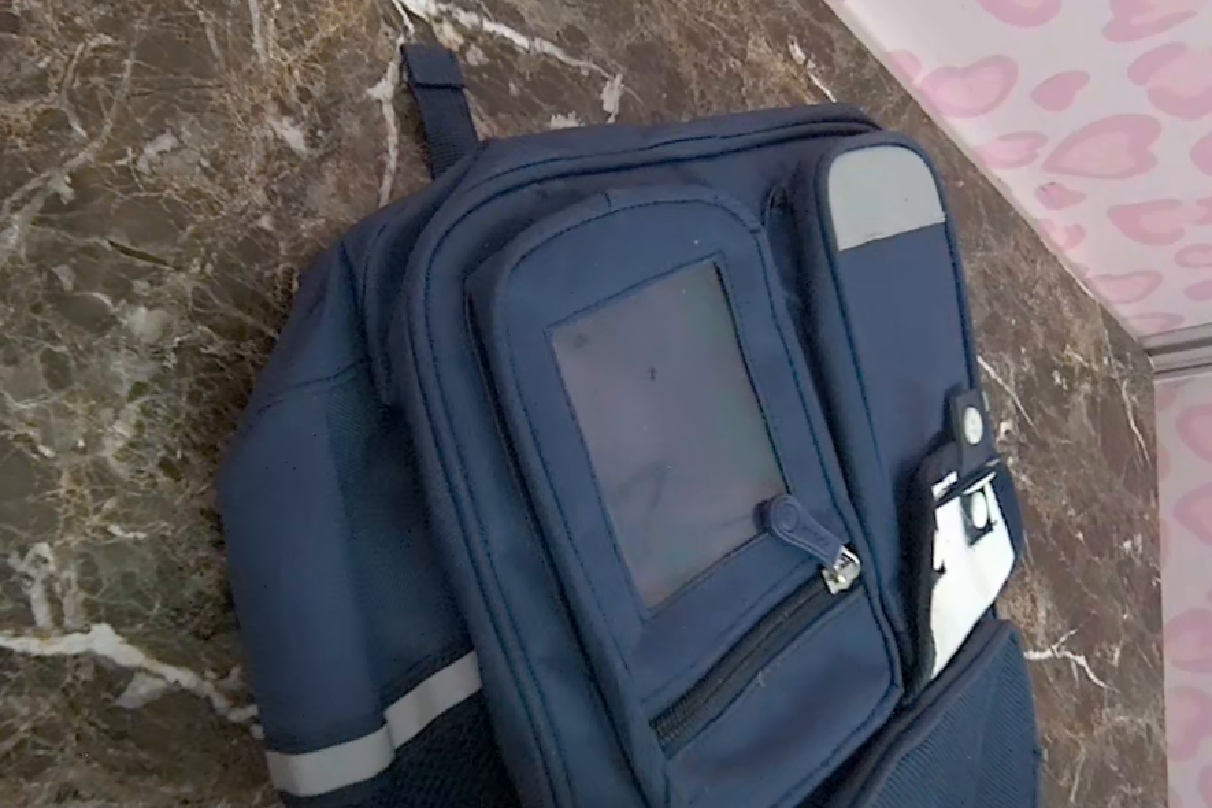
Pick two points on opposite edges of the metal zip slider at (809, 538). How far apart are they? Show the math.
Actual size ≈ 3.8 cm
Opposite edges: (772, 500), (854, 584)
Size in pixels = √((854 - 772)² + (584 - 500)²) = 117 px
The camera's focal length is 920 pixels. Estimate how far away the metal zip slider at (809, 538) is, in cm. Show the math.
Distance from the camera = focal length × actual size / size in pixels = 920 × 3.8 / 117 = 29.9 cm
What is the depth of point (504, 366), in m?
0.241
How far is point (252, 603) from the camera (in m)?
0.247
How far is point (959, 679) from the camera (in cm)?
34.2
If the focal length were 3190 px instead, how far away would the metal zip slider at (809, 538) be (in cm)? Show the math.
Distance from the camera = focal length × actual size / size in pixels = 3190 × 3.8 / 117 = 103.6 cm
